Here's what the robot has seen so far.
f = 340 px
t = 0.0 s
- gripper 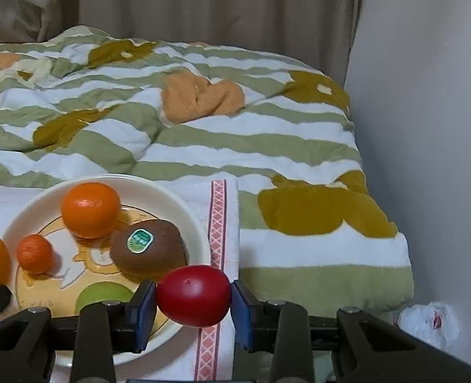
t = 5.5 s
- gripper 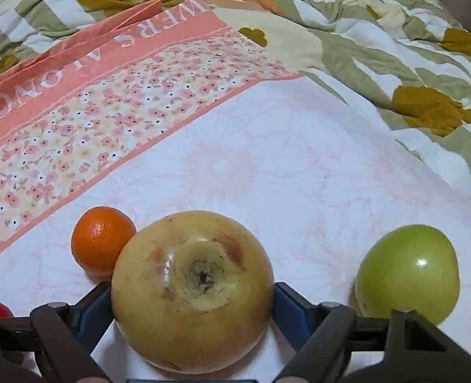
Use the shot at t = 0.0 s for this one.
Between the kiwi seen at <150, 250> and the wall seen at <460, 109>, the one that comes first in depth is the kiwi.
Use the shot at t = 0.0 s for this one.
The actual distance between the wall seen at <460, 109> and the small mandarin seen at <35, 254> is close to 763 millimetres.
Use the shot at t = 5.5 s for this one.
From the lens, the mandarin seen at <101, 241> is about 157 millimetres away.
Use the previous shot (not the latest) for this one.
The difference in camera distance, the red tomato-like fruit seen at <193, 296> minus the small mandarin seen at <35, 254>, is -126 millimetres.
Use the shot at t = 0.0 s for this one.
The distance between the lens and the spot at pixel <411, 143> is 789 millimetres.
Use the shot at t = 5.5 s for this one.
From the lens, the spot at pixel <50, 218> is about 200 millimetres away.
